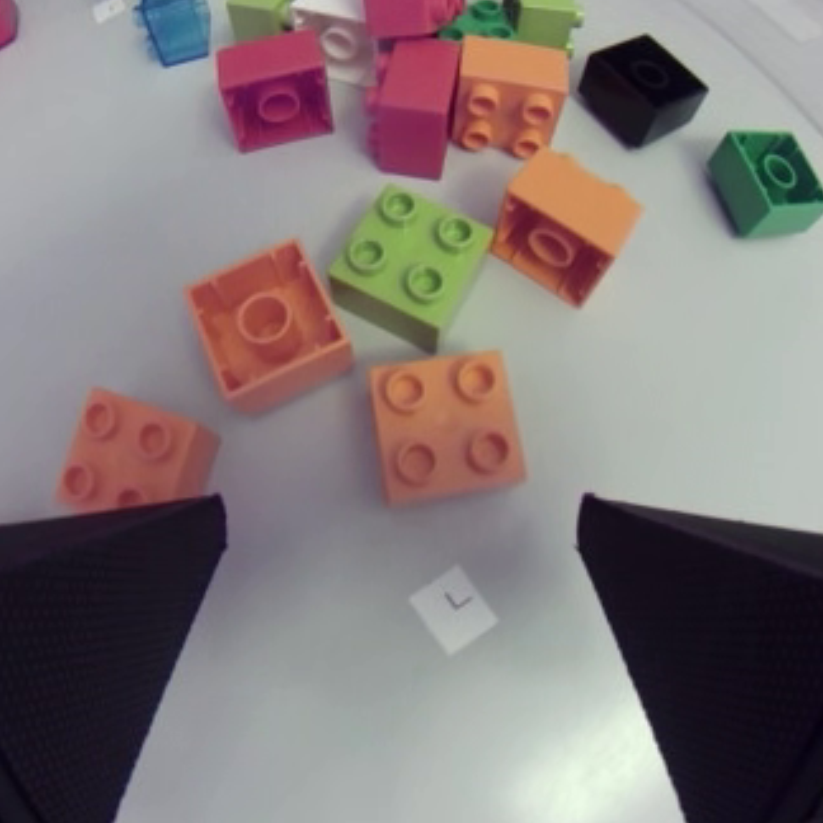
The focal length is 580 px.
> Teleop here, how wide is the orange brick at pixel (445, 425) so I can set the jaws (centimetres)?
~3.2 cm.
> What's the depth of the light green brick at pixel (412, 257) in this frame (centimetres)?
~14.1 cm.
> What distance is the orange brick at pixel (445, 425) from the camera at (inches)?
~5.0 in.
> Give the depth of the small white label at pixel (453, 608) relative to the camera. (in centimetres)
~13.2 cm.
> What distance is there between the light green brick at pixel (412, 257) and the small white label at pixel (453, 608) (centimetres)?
~8.7 cm.
